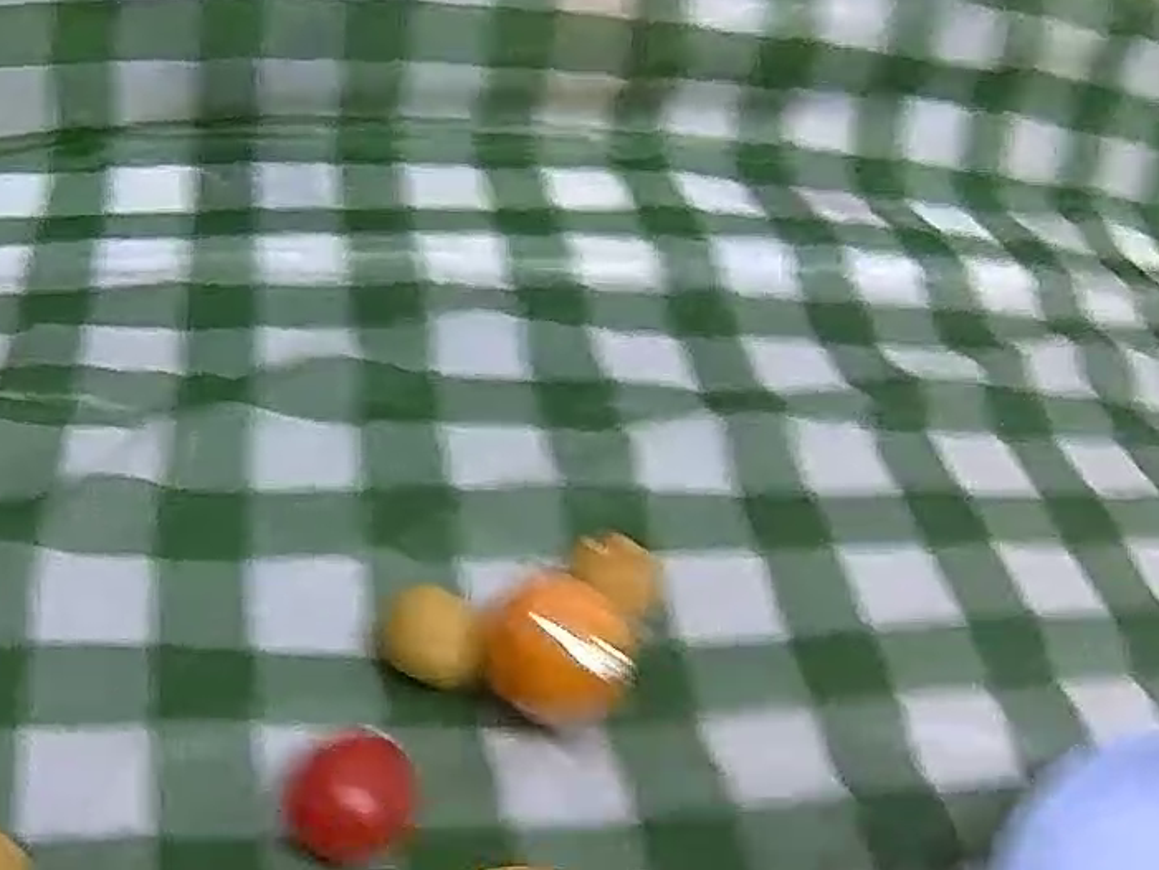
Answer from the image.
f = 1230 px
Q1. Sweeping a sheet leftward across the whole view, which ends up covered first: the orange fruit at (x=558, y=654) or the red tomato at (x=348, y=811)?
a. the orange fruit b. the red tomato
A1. a. the orange fruit

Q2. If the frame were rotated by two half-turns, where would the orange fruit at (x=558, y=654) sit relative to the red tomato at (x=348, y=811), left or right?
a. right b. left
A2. a. right

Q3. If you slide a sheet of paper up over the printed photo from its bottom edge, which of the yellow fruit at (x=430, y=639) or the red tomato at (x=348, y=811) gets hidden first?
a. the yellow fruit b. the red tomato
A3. b. the red tomato

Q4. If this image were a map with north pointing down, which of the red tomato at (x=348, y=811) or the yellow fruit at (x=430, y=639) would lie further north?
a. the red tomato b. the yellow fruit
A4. a. the red tomato

